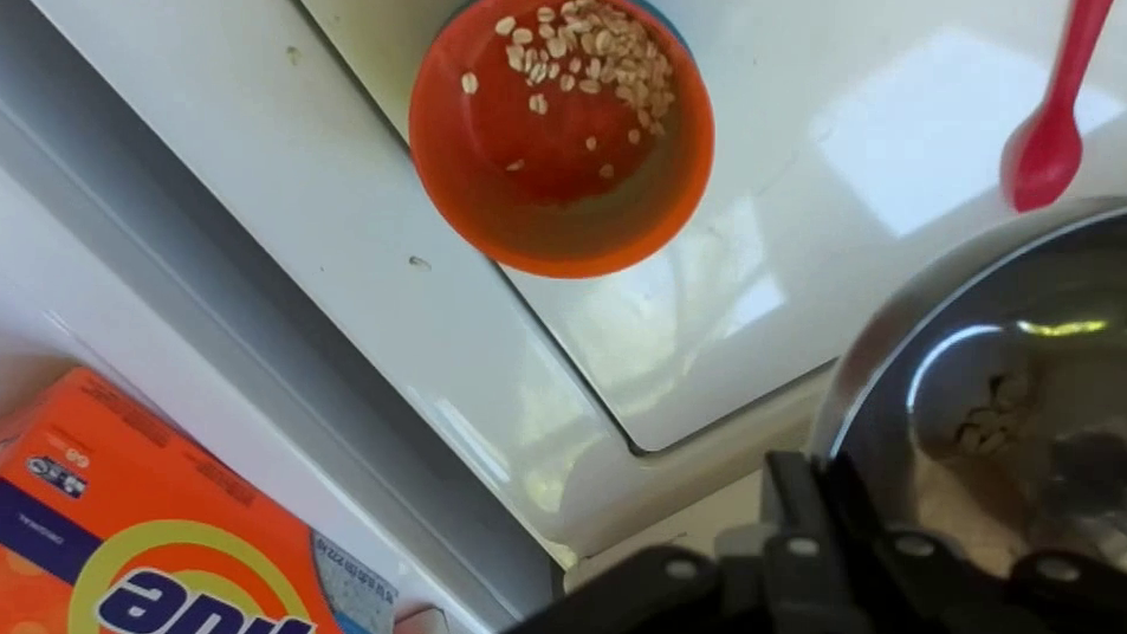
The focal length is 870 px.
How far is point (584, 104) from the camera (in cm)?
37.5
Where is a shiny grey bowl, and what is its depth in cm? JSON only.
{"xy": [1115, 388], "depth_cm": 19.5}
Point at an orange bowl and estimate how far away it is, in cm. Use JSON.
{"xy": [569, 222], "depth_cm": 39.9}
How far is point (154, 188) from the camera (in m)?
0.459
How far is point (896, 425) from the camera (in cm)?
20.4
